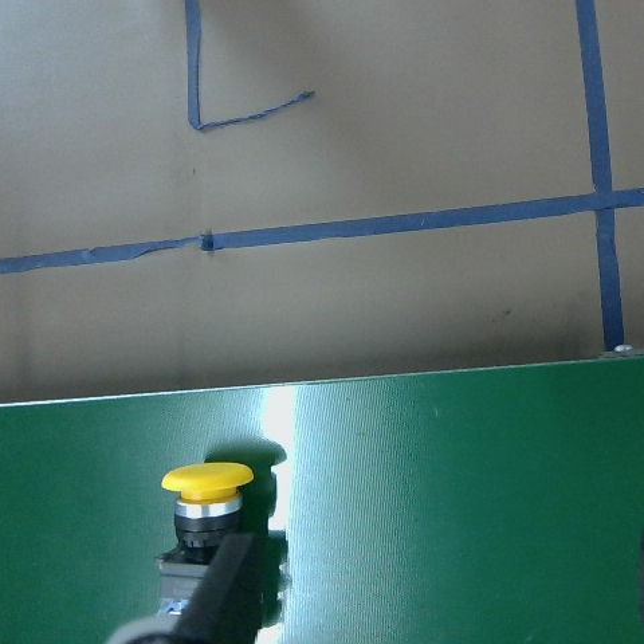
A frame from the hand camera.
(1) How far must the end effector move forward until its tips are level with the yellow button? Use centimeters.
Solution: Around 12.2 cm forward.
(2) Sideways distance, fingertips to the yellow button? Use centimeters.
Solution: That's 10.1 cm left.
